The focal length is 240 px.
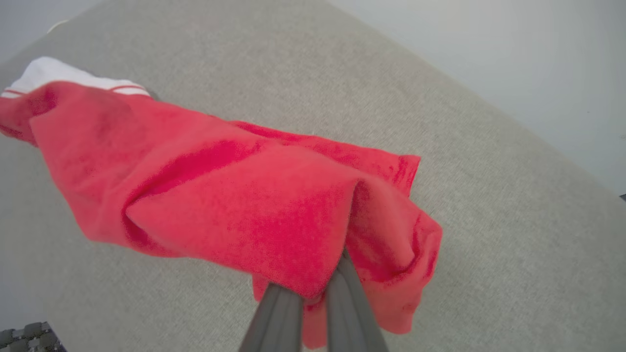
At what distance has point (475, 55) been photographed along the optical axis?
16.31 inches

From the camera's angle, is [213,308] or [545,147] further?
[545,147]

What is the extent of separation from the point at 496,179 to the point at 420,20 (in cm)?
34.6

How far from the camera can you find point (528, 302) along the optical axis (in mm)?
194

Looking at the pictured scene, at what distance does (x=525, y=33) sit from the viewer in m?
0.346

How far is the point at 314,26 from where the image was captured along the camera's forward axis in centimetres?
32.7

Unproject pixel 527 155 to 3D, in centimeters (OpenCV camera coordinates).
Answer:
(23.7, -2.2, 26.0)

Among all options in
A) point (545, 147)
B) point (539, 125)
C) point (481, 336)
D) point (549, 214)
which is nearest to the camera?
point (481, 336)

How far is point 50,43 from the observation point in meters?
0.312

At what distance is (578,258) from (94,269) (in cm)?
44.1

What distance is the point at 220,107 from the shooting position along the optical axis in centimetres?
26.0

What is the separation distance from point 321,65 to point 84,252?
30.8 centimetres

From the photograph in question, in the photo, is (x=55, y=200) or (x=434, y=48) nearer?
(x=55, y=200)

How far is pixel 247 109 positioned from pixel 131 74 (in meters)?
0.154

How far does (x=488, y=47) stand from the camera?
39.2 centimetres

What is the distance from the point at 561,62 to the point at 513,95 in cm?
8.4

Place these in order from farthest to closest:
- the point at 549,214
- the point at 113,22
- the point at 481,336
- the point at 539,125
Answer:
the point at 539,125 → the point at 113,22 → the point at 549,214 → the point at 481,336

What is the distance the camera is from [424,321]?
18.6 cm

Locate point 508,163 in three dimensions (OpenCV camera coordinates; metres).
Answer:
(0.207, -0.013, 0.252)

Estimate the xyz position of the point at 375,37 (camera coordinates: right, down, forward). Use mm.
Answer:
(86, -189, 329)

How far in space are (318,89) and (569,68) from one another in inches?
15.03

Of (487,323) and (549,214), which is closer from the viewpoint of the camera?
(487,323)

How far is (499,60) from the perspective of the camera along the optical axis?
394mm
